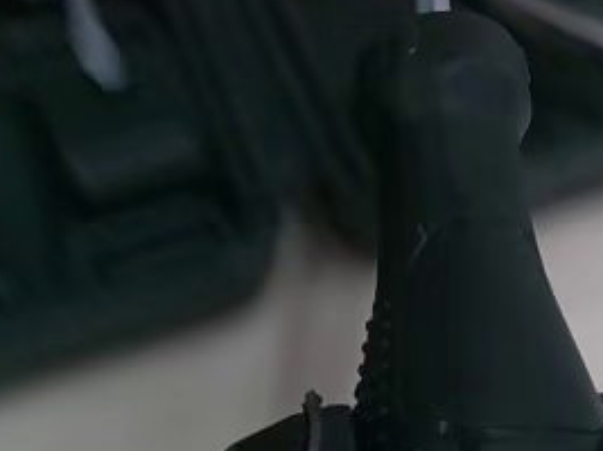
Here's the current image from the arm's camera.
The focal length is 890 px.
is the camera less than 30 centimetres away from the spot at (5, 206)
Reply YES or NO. YES
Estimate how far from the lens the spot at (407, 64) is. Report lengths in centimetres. 10.0 centimetres
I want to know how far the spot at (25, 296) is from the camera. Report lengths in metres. 0.177 metres
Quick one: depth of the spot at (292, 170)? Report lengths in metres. 0.183 metres
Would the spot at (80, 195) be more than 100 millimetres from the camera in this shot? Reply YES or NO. YES
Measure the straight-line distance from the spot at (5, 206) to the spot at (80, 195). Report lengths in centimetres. 1.5 centimetres
